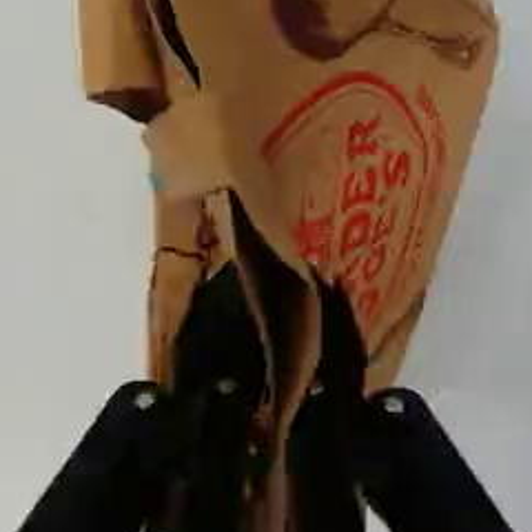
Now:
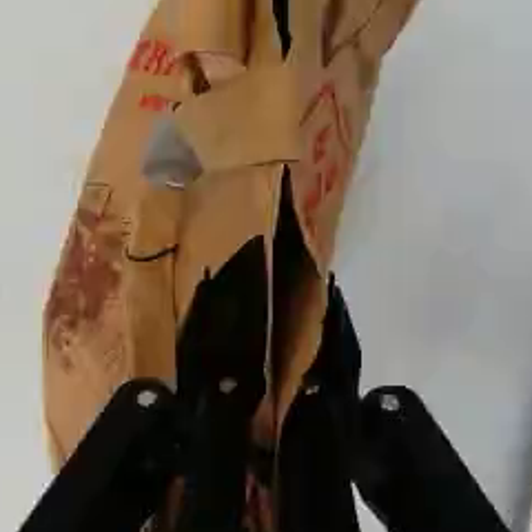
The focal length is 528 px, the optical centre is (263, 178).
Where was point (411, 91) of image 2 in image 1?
[500, 127]
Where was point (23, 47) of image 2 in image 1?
[16, 85]
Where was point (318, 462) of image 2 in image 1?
on the gripper
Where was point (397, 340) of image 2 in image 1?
[487, 436]
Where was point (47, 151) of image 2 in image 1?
[49, 211]
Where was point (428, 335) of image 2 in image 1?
[526, 429]
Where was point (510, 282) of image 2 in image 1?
out of view
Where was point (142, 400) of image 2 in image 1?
on the gripper
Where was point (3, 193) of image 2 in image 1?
out of view
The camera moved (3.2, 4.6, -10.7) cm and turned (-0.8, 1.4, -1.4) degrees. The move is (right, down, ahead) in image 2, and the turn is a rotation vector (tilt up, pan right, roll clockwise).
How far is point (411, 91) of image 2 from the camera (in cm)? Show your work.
Same point in image 1: (500, 127)
Lens distortion: small
With the camera's turn undone = (500, 127) rotated by (0.8, -1.4, 1.4) degrees = (486, 126)
Disparity in x = 486 − 411 = 75 px
Pixels from centre = 486 − 263 = 223 px
Depth = (focal length × move right − pixels from centre × move ahead) / disparity = (528 × 3.2 − 223 × (-10.7)) / 75 = (1689.6 − (-2386.1)) / 75 = 4075.7 / 75 = 54.3 cm
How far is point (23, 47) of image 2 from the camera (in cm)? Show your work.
Same point in image 1: (16, 85)
Lens distortion: small
With the camera's turn undone = (16, 85) rotated by (0.8, -1.4, 1.4) degrees = (2, 70)
Disparity in y = 70 − 47 = 23 px
Pixels from centre = 70 − 178 = -108 px
Depth = (focal length × move down − pixels from centre × move ahead) / disparity = (528 × 4.6 − (-108) × (-10.7)) / 23 = (2428.8 − 1155.6) / 23 = 1273.2 / 23 = 55.4 cm
